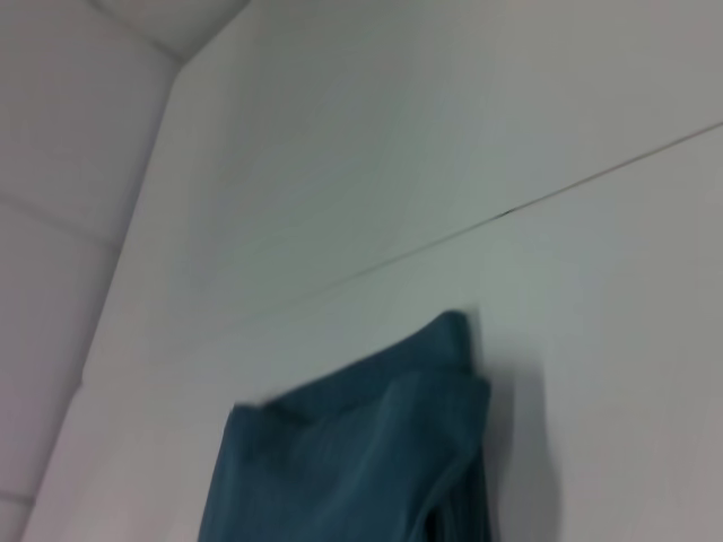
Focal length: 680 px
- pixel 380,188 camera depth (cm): 58
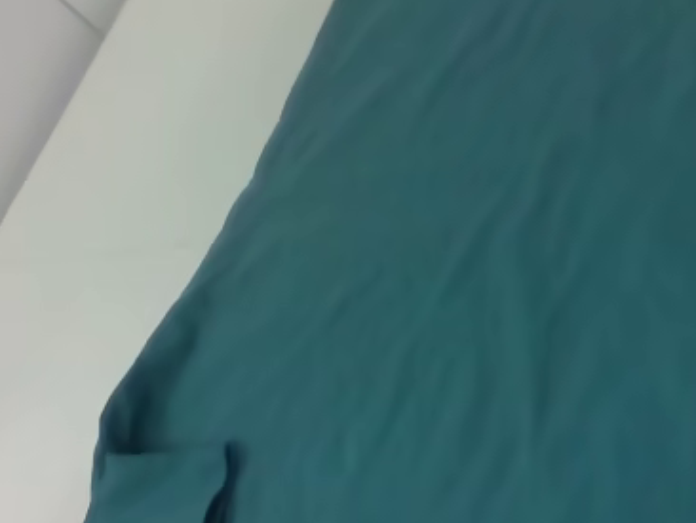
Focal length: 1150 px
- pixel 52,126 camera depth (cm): 96
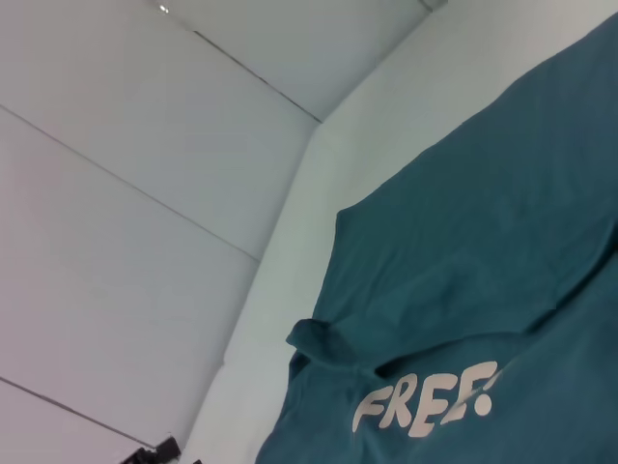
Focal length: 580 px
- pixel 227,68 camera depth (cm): 125
